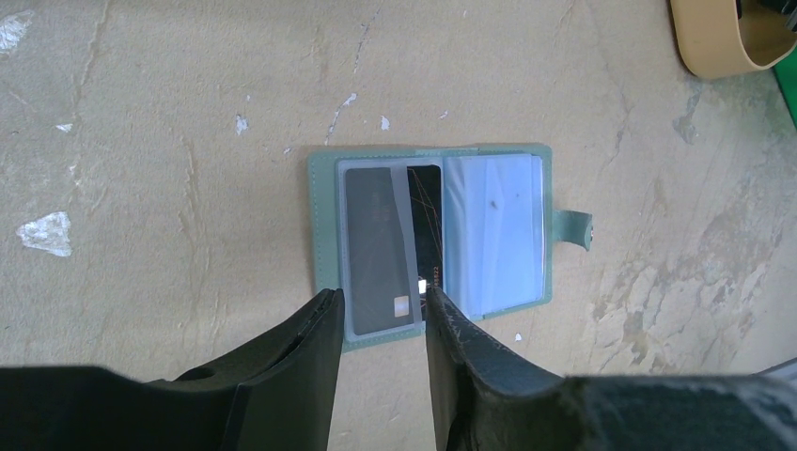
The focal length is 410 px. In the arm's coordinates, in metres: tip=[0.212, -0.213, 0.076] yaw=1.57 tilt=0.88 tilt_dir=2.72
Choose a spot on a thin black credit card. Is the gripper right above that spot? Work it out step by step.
Thin black credit card: pixel (424, 180)
Where the gripper would land: (335, 273)
Gap right in the image ≈ 0.047 m
Gap up in the image ≈ 0.048 m
Image right, in the arm's axes = (cos(yaw), sin(yaw)) = (cos(1.57), sin(1.57)) = (0.001, 1.000)
Image up, in the arm's axes = (-sin(yaw), cos(yaw)) = (-1.000, 0.001)
Move = gap right · image right + gap up · image up = 0.047 · (0.001, 1.000) + 0.048 · (-1.000, 0.001) = (-0.048, 0.047) m
Target = tip + move = (0.212, -0.213) + (-0.048, 0.047) = (0.164, -0.166) m
Length of the move = √((-0.048)² + 0.047²) = 0.067 m
Lined up (within 0.02 m)? 0.067 ≥ 0.02, so no
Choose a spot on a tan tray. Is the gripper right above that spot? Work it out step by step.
Tan tray: pixel (728, 46)
Where the gripper would land: (335, 273)
Gap right in the image ≈ 0.273 m
Gap up in the image ≈ 0.149 m
Image right, in the arm's axes = (cos(yaw), sin(yaw)) = (cos(1.57), sin(1.57)) = (0.001, 1.000)
Image up, in the arm's axes = (-sin(yaw), cos(yaw)) = (-1.000, 0.001)
Move = gap right · image right + gap up · image up = 0.273 · (0.001, 1.000) + 0.149 · (-1.000, 0.001) = (-0.149, 0.273) m
Target = tip + move = (0.212, -0.213) + (-0.149, 0.273) = (0.063, 0.060) m
Length of the move = √((-0.149)² + 0.273²) = 0.311 m
Lined up (within 0.02 m)? 0.311 ≥ 0.02, so no
